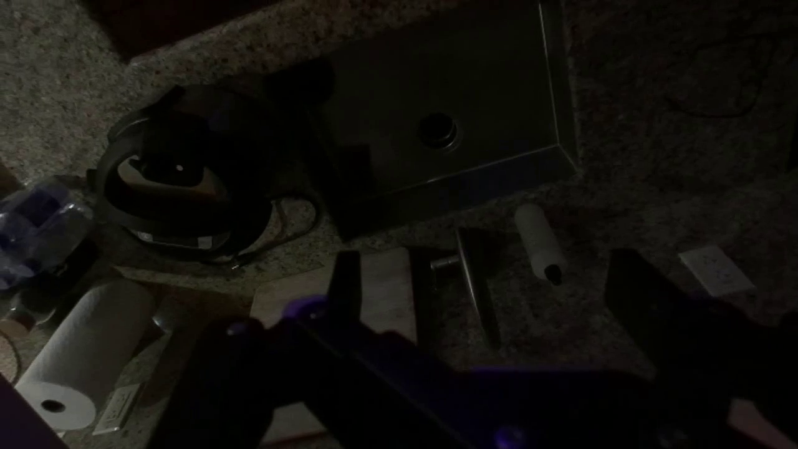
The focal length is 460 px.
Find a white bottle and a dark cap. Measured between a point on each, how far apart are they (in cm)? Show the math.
White bottle: at (537, 237), depth ≈ 90.9 cm
Dark cap: at (552, 273), depth ≈ 84.7 cm
Offset across the image ≈ 6.6 cm
Depth offset = 90.9 − 84.7 = 6.2 cm
Distance = √(offset across the image² + depth offset²) = √(6.6² + 6.2²) = 9.1 cm
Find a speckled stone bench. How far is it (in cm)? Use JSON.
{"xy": [50, 80], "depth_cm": 79.7}
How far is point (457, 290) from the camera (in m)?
0.97
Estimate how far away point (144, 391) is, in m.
1.04
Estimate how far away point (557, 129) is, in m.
1.03
